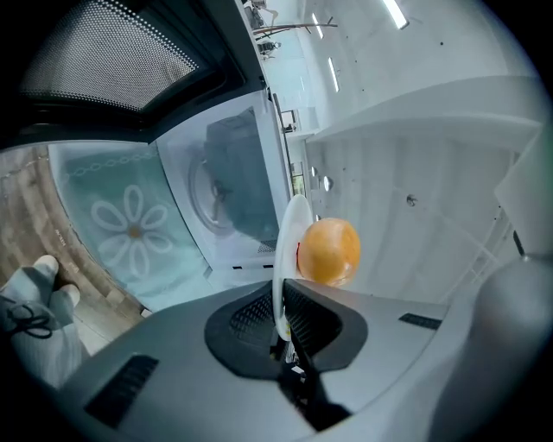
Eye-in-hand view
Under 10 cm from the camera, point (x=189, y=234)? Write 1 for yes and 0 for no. 0
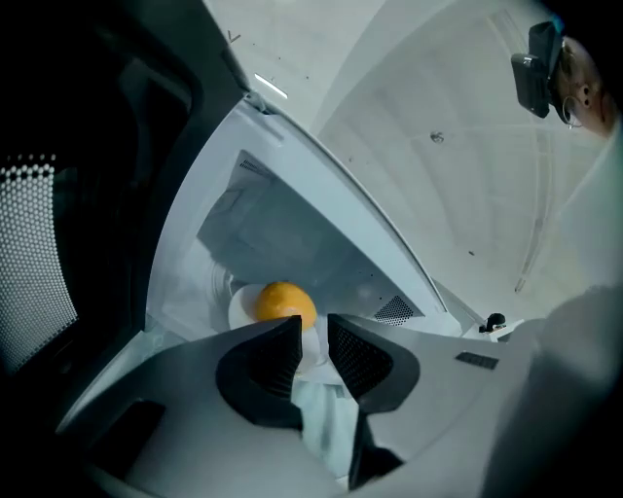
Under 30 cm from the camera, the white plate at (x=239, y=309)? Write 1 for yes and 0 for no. 1
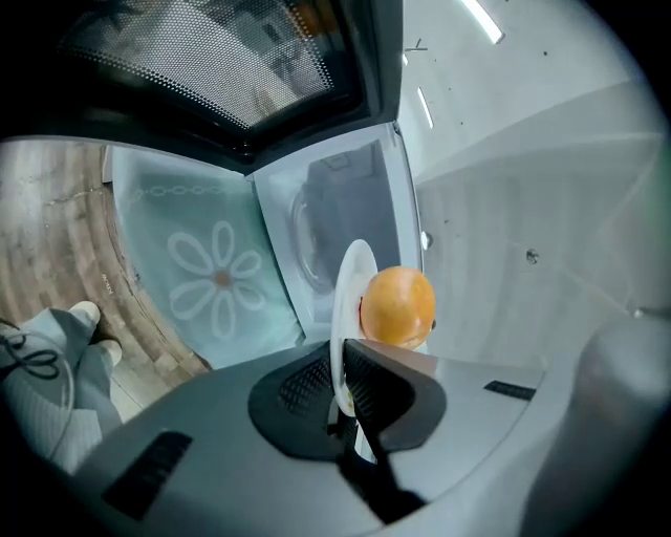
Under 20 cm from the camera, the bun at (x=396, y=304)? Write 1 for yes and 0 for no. 1
